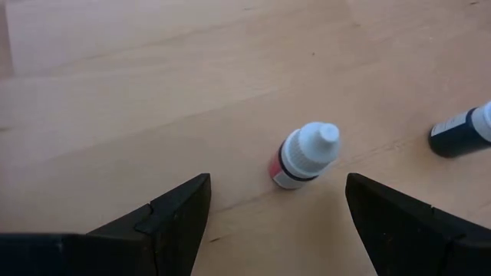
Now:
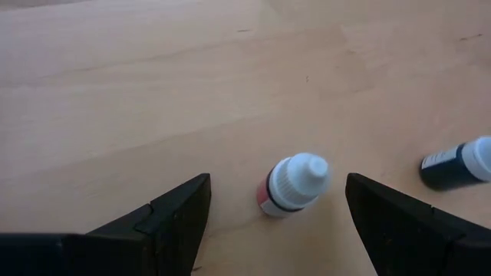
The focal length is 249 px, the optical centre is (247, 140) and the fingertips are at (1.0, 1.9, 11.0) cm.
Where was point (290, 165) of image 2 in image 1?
[302, 135]
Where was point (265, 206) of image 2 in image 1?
[278, 179]
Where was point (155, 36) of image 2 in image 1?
[157, 21]
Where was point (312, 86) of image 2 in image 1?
[318, 62]
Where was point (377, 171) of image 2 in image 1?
[386, 141]
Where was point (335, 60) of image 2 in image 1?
[341, 35]
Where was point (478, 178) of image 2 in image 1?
[488, 141]
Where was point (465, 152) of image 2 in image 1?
[475, 116]
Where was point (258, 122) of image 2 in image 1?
[265, 100]
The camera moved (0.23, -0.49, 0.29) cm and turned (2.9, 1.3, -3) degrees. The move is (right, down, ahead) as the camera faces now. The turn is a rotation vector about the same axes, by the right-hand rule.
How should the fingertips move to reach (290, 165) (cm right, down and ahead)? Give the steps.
In image 1: (302, 135)
Lens distortion: small
With the camera's turn undone = (302, 135) rotated by (-2.9, -1.3, 3) degrees = (296, 150)
Shift in y = 150 − 165 = -15 px
Pixels from centre = 150 − 140 = 10 px
Depth = (focal length × move down − pixels from centre × move ahead) / shift = (249 × (-0.49) − 10 × 0.29) / (-15) = (-122.01 − 2.9) / (-15) = -124.91 / (-15) = 8.3 cm
Right of the camera = (x − centre x) × depth / focal length = (290 − 247) × 8.3 / 249 = 1.4 cm
Down from the camera = (y − centre y) × depth / focal length = (165 − 140) × 8.3 / 249 = 0.8 cm
Offset = (right, down, depth) − fingertips = (1.4, 0.8, 8.3) − (1.0, 1.9, 11.0) = (0.4, -1.1, -2.7) cm
Between the fingers? no
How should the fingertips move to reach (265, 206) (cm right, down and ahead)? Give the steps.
In image 1: (278, 179)
Lens distortion: small
With the camera's turn undone = (278, 179) rotated by (-2.9, -1.3, 3) degrees = (270, 193)
Shift in y = 193 − 206 = -13 px
Pixels from centre = 193 − 140 = 53 px
Depth = (focal length × move down − pixels from centre × move ahead) / shift = (249 × (-0.49) − 53 × 0.29) / (-13) = (-122.01 − 15.37) / (-13) = -137.38 / (-13) = 10.6 cm
Right of the camera = (x − centre x) × depth / focal length = (265 − 247) × 10.6 / 249 = 0.8 cm
Down from the camera = (y − centre y) × depth / focal length = (206 − 140) × 10.6 / 249 = 2.8 cm
Offset = (right, down, depth) − fingertips = (0.8, 2.8, 10.6) − (1.0, 1.9, 11.0) = (-0.2, 0.9, -0.4) cm
Between the fingers? yes
